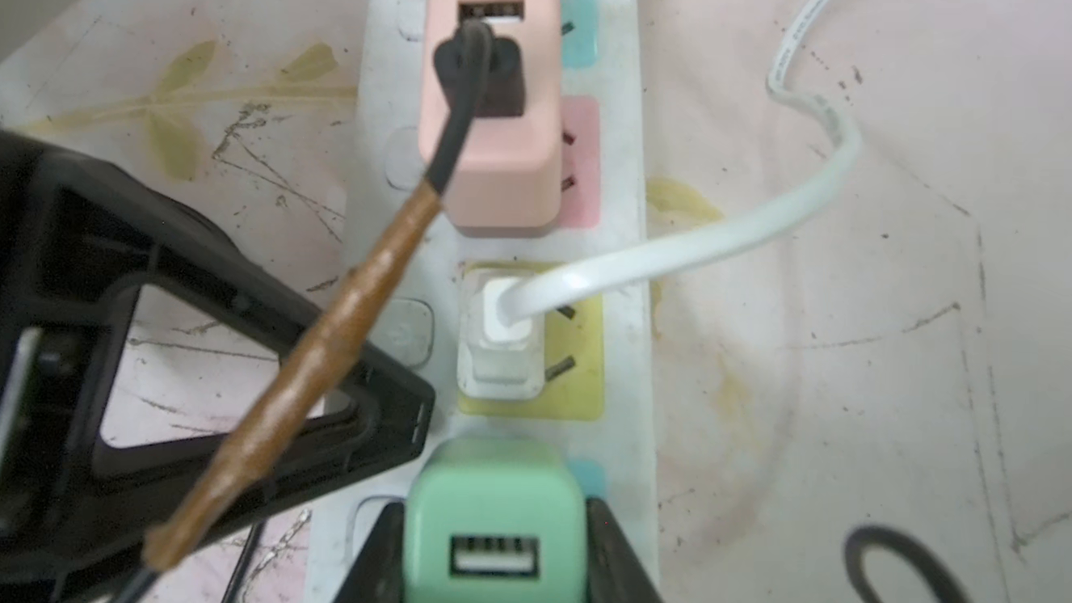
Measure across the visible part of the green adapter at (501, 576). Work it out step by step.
Physical size: about 2.6 cm
Edge pixels: (404, 576), (586, 576)
Apparent size = 586 - 404 = 182 px
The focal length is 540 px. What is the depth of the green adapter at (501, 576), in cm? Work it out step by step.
Depth = focal length * physical size / apparent size = 540 * 2.6 / 182 = 7.7 cm
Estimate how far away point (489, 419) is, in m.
0.126
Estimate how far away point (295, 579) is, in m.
0.145
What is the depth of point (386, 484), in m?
0.125
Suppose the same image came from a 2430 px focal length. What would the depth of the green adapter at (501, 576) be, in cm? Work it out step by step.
Depth = focal length * physical size / apparent size = 2430 * 2.6 / 182 = 34.7 cm
